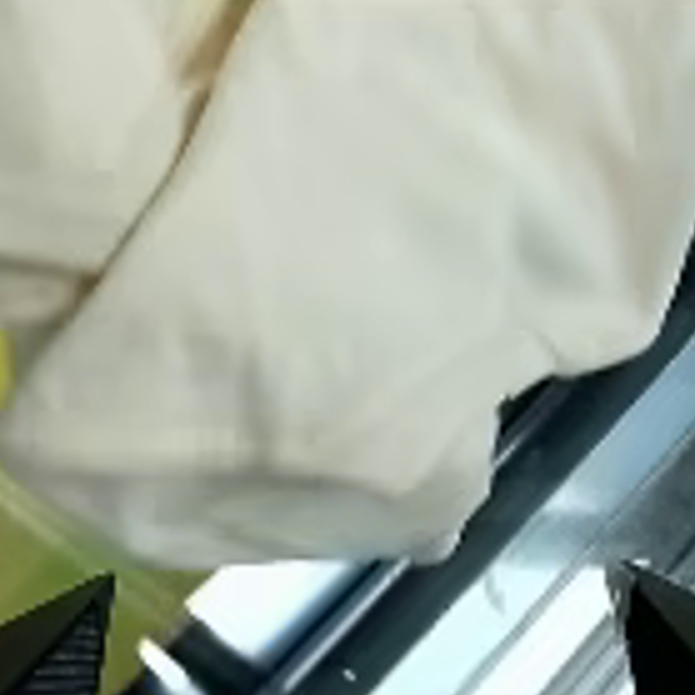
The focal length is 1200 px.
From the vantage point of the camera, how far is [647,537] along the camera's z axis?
508mm

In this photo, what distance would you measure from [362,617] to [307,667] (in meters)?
0.028

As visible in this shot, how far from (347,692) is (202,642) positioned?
6.6cm

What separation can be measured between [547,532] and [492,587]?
3.3 centimetres

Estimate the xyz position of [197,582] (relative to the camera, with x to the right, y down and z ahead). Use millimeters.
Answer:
(-47, 74, 374)

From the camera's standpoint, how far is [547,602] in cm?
47.3

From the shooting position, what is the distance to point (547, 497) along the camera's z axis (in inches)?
18.21

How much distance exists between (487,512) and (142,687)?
0.152 metres

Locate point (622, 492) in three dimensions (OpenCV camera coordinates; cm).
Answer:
(11.2, 5.9, 48.6)

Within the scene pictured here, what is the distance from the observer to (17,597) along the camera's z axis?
1.089 feet

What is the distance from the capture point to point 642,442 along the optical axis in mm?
488

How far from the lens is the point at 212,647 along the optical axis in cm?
38.7

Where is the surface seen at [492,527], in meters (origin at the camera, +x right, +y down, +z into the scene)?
(0.055, 0.069, 0.455)

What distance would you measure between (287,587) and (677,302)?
214mm

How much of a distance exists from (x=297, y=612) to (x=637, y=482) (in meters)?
0.162

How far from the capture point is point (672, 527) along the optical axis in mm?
518

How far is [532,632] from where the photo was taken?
0.471 meters

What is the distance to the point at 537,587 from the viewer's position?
0.466 m
